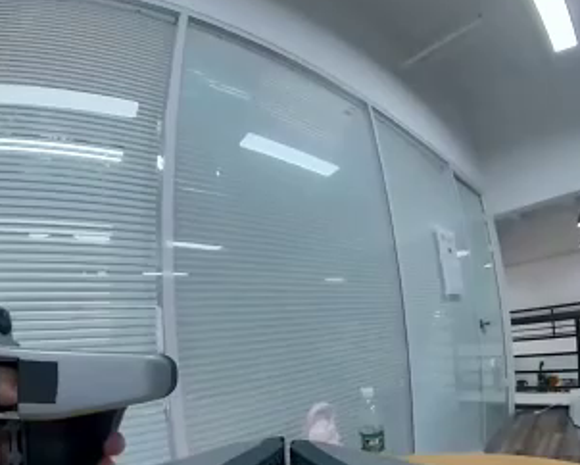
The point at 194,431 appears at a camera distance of 24.1 in.
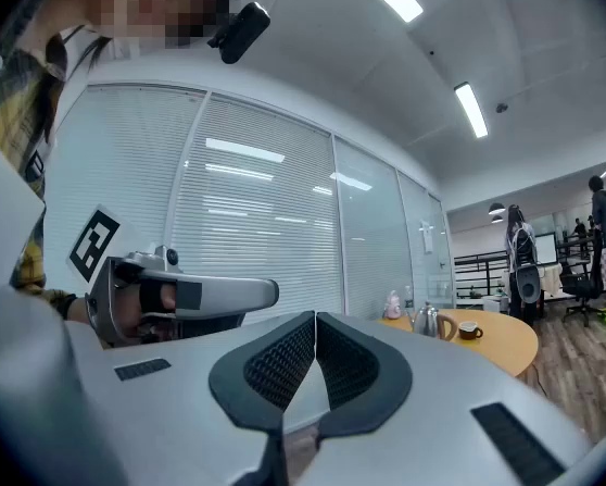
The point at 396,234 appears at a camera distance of 63.0 in.
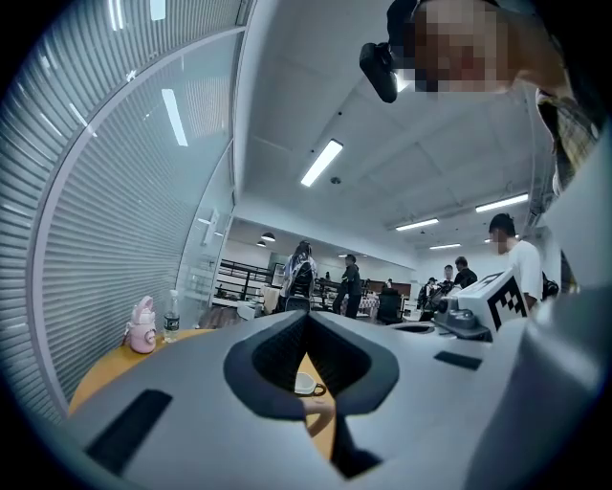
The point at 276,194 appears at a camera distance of 143.9 in.
